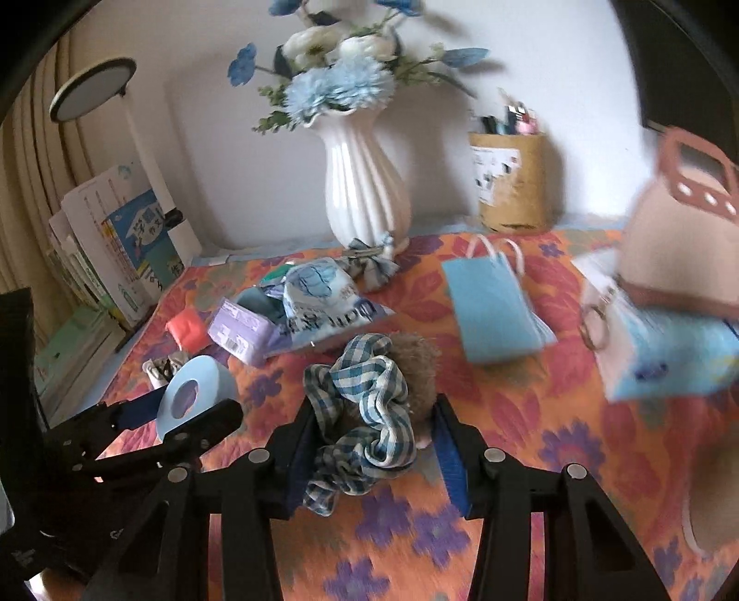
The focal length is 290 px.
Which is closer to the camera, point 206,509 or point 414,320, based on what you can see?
point 206,509

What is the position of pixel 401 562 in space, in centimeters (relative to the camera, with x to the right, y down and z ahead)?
(1.3, 10.8, 9.9)

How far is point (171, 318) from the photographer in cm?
35.2

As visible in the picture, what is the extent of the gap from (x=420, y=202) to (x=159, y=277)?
0.50 metres

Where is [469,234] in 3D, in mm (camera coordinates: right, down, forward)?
(112, -109, 306)

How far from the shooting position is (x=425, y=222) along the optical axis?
0.36m

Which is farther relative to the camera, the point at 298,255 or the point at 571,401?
the point at 298,255

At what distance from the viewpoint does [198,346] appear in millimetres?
258

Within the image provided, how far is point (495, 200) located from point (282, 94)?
28.7cm

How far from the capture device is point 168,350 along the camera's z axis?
288mm

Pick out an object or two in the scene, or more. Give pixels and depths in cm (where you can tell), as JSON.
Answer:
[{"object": "blue-and-white checked scrunchie", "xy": [365, 416], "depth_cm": 9.1}, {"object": "pink basket", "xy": [684, 241]}, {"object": "blue paper bag", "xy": [494, 305], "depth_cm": 17.8}, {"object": "tissue box", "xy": [665, 356]}]

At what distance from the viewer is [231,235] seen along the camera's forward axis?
476 millimetres

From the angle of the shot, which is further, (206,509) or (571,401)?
(571,401)

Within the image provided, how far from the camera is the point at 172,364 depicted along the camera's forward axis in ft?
0.73

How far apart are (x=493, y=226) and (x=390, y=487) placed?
0.983ft

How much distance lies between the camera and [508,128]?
0.24 m

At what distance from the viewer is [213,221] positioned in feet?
1.51

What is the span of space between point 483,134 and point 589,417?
0.942 ft
